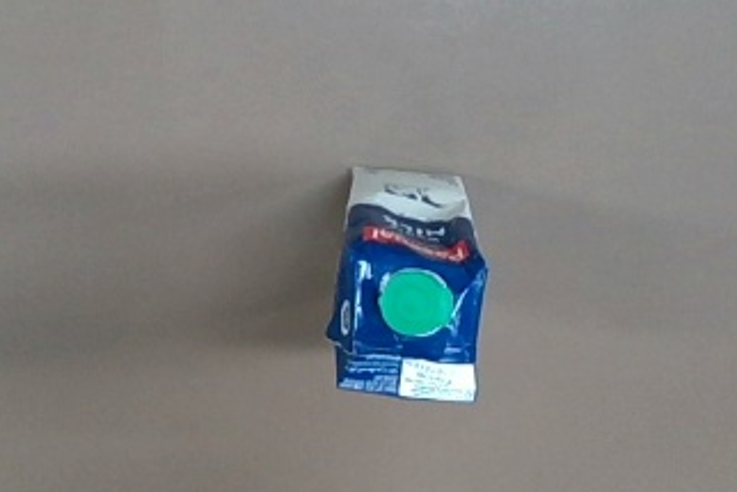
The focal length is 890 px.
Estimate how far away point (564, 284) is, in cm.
62.8
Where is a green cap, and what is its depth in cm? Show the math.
Position in the image: (415, 298)
Edges: (378, 302), (454, 302)
Span in pixels = 454 − 378 = 76 px
Real span ≈ 3.6 cm
Depth = focal length × real span / span in pixels = 890 × 3.6 / 76 = 42.2 cm
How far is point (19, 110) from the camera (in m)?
0.60
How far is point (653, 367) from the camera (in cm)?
64.1
